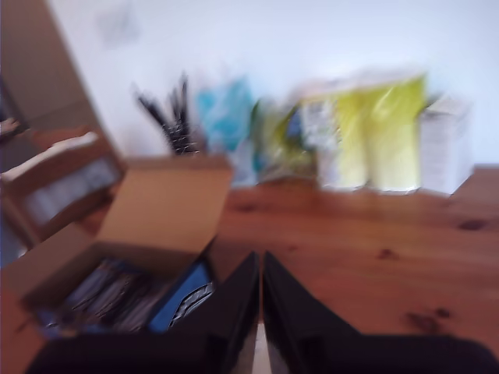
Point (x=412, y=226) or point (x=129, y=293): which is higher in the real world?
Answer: The one that's higher is point (x=129, y=293).
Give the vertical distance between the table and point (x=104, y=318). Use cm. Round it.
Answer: Point (x=104, y=318) is 3 cm above the table.
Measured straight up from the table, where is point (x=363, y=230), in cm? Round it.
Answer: Measured up from the table, point (x=363, y=230) is at 0 cm.
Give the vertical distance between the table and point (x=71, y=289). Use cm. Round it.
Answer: Relative to the table, the height of point (x=71, y=289) is 5 cm.
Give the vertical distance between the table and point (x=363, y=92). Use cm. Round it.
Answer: Point (x=363, y=92) is 20 cm above the table.
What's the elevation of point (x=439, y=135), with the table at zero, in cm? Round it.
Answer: Measured up from the table, point (x=439, y=135) is at 11 cm.
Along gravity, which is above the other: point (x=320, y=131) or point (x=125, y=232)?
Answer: The one that's higher is point (x=320, y=131).
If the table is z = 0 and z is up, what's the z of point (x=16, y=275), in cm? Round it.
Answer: Relative to the table, the height of point (x=16, y=275) is 11 cm.
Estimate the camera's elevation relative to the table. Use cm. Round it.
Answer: The lens's height over the table is 35 cm.
